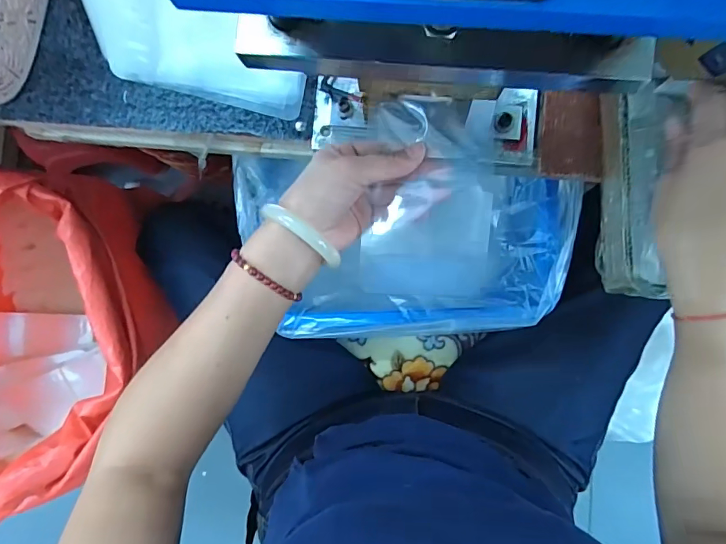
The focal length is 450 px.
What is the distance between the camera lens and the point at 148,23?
38.9 centimetres

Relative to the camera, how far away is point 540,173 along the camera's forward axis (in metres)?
0.408

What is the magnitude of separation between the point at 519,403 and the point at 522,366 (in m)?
0.044

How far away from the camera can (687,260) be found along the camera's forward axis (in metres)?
0.292

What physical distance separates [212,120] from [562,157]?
321 millimetres

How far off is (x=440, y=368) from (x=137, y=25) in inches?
20.16

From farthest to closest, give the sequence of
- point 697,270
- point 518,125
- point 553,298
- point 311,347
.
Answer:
point 311,347 > point 553,298 > point 518,125 > point 697,270

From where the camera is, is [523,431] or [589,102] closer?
[589,102]

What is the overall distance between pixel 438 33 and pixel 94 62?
34.3 cm

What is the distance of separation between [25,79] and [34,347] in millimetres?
456

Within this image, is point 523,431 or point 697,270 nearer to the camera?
point 697,270

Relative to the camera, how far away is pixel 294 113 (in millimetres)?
412

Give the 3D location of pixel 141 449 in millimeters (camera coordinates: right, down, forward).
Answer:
(-154, 123, 313)

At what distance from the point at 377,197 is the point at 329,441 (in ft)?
0.814

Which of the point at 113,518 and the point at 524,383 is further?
the point at 524,383

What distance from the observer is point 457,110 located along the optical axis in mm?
357

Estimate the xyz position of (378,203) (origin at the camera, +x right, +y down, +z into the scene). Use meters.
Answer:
(0.013, -0.057, 0.374)

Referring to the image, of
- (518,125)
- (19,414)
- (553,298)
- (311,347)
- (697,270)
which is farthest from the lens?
(19,414)

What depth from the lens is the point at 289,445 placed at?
0.526m

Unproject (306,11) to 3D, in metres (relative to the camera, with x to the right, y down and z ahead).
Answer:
(-0.023, -0.105, 0.182)

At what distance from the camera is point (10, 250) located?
0.717 meters

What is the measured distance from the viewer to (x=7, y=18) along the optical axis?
381 mm

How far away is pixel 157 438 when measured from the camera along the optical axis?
318 millimetres
